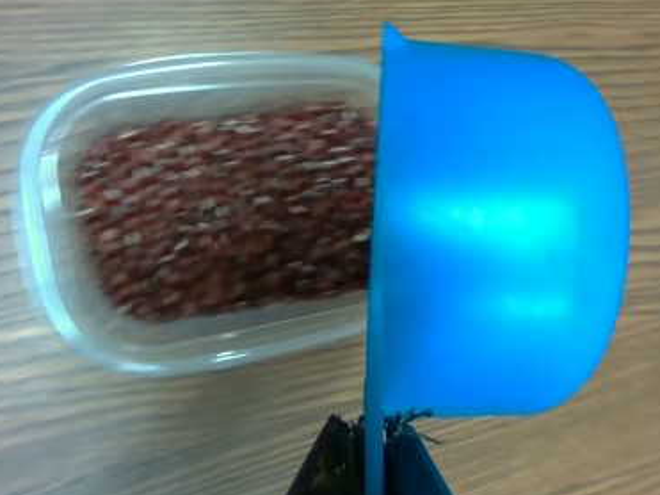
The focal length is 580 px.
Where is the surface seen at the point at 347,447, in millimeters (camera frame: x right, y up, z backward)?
(3, -27, -79)

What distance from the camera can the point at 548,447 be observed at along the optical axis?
0.347 metres

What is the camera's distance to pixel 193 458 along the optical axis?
0.293 metres

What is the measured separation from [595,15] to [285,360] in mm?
290

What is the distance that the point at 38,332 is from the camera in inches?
10.84

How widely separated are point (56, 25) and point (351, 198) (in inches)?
6.23

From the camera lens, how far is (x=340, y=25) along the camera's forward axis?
311 mm

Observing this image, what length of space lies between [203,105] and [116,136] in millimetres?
38

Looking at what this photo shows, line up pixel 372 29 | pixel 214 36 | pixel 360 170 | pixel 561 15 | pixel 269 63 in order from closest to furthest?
pixel 269 63 < pixel 360 170 < pixel 214 36 < pixel 372 29 < pixel 561 15

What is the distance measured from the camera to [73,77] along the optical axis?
0.278 metres

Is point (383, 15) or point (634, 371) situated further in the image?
point (634, 371)

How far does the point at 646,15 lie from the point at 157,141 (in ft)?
1.075

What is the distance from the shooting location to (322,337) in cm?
25.0

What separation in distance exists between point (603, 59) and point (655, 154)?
0.240 ft

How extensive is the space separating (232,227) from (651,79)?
11.82 inches

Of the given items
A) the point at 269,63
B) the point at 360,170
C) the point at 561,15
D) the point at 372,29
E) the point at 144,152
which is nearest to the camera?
the point at 269,63

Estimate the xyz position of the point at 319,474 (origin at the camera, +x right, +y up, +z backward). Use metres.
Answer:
(-0.001, -0.028, -0.072)

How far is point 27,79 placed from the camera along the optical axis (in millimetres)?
273

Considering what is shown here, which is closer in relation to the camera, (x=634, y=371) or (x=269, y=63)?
(x=269, y=63)

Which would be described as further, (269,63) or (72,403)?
(72,403)

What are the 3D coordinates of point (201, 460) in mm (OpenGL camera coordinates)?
(-63, -106, -295)

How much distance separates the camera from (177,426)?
11.46 inches

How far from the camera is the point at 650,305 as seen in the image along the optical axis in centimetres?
36.7
